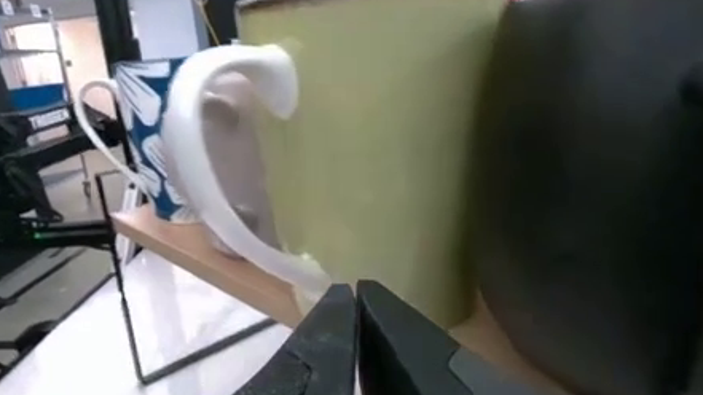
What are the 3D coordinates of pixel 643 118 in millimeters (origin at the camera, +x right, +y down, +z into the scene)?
(54, -15, 103)

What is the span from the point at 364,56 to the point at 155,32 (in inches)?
212.58

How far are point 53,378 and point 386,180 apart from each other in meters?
0.392

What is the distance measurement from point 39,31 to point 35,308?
2656 millimetres

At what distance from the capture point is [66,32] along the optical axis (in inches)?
169.86

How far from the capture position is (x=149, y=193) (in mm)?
327

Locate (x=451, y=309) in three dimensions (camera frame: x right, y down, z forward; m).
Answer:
(0.035, 0.040, 0.185)

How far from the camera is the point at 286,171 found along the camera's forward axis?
173mm

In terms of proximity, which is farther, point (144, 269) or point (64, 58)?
point (64, 58)

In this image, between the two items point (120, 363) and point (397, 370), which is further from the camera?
point (120, 363)

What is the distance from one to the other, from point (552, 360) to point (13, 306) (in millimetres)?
2979

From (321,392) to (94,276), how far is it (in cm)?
309.0

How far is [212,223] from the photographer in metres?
0.151

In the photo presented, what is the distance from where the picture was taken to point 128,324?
0.384 m

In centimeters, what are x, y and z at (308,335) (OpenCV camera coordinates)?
(-0.7, 2.1, 7.7)

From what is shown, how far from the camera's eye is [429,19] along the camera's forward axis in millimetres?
146

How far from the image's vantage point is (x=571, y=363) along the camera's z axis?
12.7 cm

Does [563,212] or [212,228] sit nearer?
[563,212]

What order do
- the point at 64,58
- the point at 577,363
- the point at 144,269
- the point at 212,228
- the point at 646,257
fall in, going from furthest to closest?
the point at 64,58 > the point at 144,269 > the point at 212,228 > the point at 577,363 > the point at 646,257

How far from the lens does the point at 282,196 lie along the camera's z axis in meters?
0.181

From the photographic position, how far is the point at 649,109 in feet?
0.335

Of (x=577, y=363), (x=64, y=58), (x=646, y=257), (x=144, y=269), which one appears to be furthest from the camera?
(x=64, y=58)

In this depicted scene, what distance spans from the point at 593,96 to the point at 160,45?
5395 mm
